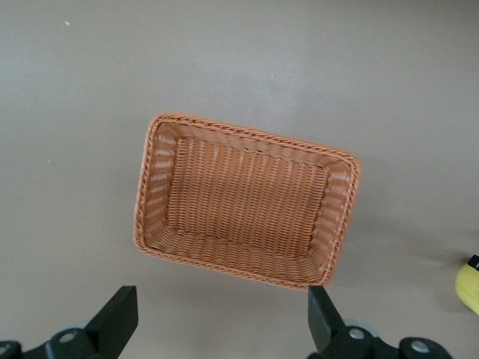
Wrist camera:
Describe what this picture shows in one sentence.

An empty brown wicker basket sits on a plain grey surface, with two black gripper fingers at the bottom and part of a yellow and black object at the right edge.

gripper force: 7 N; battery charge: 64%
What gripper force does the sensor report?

7 N

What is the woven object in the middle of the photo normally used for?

Holding or storing things

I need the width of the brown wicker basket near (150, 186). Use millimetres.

~243 mm.

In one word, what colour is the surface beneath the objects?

Grey

